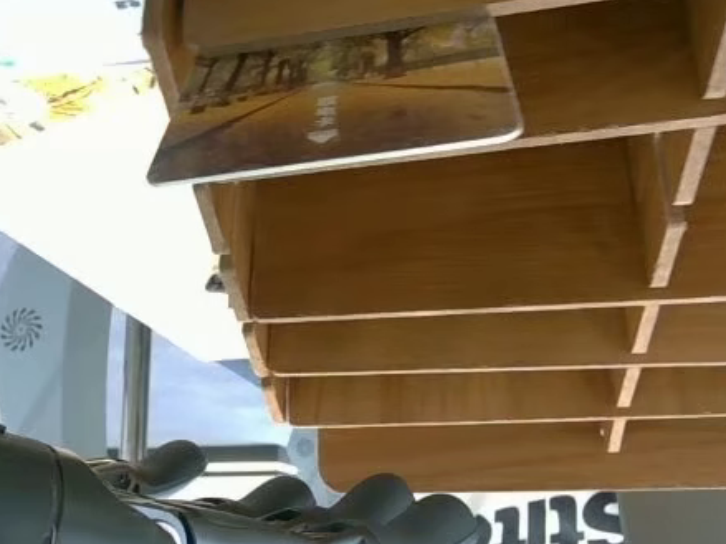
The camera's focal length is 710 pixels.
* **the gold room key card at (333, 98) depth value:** 11.0 centimeters
